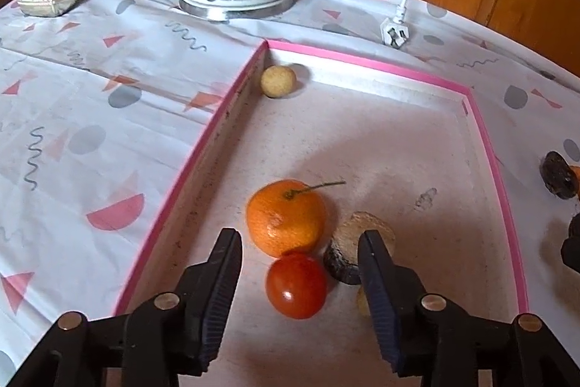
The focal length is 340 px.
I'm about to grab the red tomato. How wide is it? 0.027 meters
